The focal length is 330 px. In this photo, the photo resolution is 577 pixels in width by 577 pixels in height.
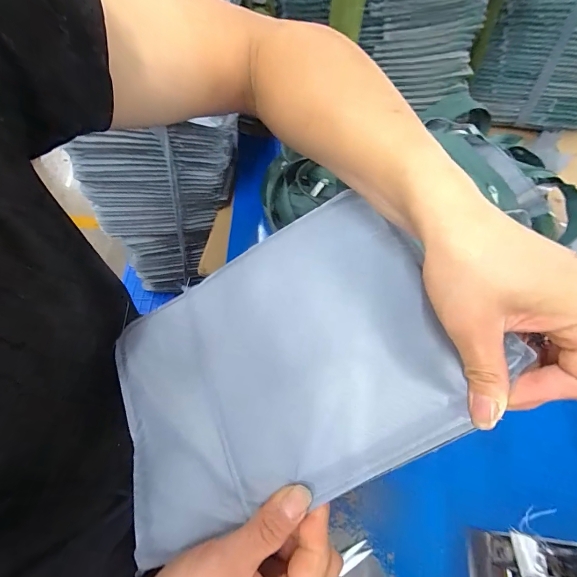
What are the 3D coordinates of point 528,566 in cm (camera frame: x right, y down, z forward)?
(13.4, 15.6, 17.7)

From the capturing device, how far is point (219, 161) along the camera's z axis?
621 mm

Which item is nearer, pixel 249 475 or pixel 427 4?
pixel 249 475

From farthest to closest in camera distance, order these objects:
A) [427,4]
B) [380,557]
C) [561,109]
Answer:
1. [561,109]
2. [427,4]
3. [380,557]

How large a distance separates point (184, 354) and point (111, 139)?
0.475 metres

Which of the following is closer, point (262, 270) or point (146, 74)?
point (146, 74)

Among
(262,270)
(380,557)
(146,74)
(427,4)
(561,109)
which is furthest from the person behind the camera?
(561,109)

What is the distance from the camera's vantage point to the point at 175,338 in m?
0.310

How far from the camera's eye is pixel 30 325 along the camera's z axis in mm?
215

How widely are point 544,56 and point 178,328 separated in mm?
830

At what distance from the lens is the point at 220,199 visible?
67.8 centimetres

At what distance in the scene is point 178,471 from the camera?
9.52 inches

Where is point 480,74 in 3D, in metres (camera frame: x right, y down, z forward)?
(0.393, -0.433, 0.739)

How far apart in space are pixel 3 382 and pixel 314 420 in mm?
203

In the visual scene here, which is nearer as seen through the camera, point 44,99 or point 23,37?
point 23,37

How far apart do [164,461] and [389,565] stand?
1.021 ft

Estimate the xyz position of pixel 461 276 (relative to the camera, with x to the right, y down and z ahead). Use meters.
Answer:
(0.096, -0.005, 0.189)

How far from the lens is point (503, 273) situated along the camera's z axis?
178 mm

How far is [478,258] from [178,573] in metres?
0.245

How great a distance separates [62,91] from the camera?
0.217m

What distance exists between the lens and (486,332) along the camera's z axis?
0.610 feet

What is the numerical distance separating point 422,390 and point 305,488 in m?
0.100

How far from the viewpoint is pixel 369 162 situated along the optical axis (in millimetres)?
242
